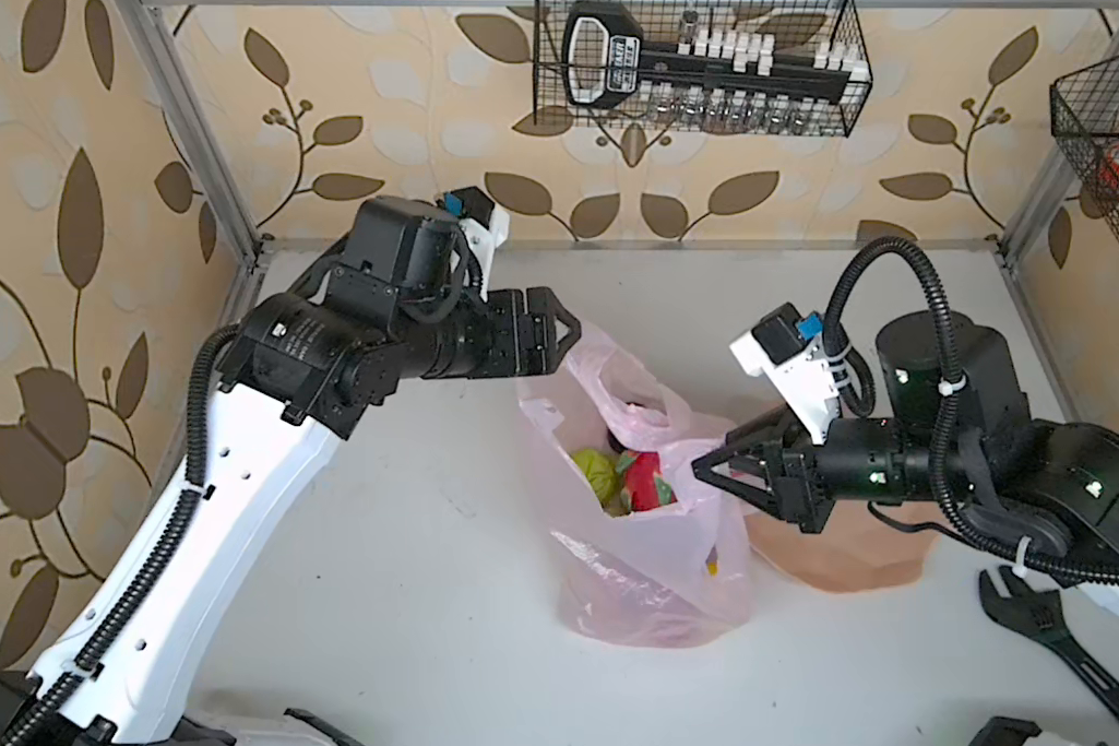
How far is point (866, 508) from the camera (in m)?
0.564
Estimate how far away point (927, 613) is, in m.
0.872
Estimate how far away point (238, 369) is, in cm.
45.2
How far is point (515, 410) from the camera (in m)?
0.701
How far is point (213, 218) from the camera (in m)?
1.194
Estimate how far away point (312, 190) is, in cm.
119.4
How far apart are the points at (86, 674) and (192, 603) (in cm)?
5.5
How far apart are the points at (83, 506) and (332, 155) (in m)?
0.545
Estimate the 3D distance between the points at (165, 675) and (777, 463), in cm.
38.4
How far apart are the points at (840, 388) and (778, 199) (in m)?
0.695
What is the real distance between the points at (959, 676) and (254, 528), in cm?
80.0
